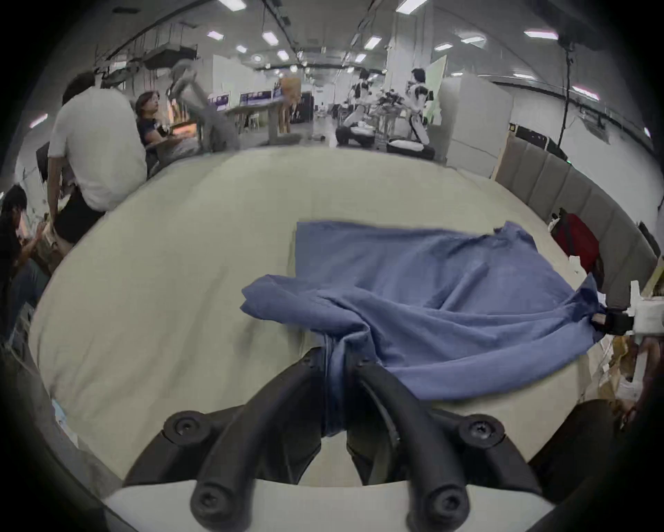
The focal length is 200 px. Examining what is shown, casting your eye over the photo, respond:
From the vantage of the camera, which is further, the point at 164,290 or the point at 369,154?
the point at 369,154

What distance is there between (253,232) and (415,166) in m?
0.79

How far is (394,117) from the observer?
9.043ft

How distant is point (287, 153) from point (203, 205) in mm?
500

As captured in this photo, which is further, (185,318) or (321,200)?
(321,200)

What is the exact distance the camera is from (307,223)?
330mm

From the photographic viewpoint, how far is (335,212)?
38.2 cm

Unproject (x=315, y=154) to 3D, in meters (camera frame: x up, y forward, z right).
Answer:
(0.466, 0.738, -0.072)

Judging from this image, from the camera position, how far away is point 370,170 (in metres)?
0.62

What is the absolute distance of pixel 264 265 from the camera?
264 mm

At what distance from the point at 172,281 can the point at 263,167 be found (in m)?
0.51

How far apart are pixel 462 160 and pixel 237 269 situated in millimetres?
3501

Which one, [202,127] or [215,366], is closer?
[215,366]

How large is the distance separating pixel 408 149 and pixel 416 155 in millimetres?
147

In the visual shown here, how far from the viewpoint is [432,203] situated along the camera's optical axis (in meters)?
0.47

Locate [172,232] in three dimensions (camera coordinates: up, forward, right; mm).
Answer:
(69, 313, -329)

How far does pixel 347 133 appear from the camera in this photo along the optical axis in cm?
294.9

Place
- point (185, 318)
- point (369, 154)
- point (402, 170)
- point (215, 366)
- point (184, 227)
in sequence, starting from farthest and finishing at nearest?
point (369, 154)
point (402, 170)
point (184, 227)
point (185, 318)
point (215, 366)

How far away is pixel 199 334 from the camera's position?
0.584 feet

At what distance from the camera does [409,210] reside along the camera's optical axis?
0.42 m

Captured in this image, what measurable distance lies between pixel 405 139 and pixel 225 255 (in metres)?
3.15

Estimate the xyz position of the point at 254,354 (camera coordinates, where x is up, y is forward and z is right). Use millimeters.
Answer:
(-87, 172, -77)

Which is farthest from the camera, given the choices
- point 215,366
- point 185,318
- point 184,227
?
point 184,227
